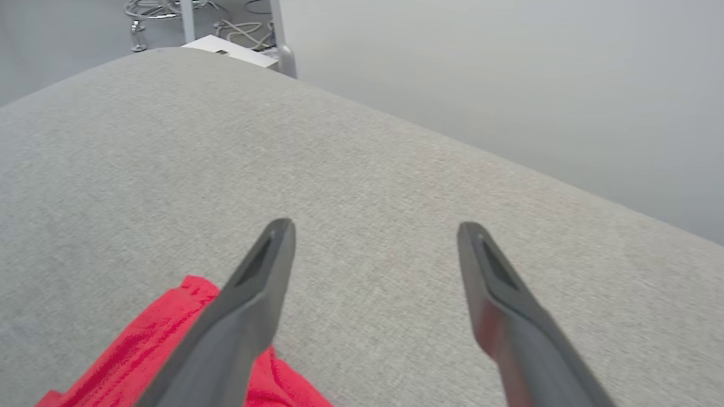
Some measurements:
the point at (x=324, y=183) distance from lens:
14.2 inches
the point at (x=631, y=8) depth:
16.8 inches
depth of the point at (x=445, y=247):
12.3 inches
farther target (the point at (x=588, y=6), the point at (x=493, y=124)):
the point at (x=493, y=124)
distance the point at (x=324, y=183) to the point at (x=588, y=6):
14.4 inches
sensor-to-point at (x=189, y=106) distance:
18.1 inches
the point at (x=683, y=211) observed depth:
20.0 inches
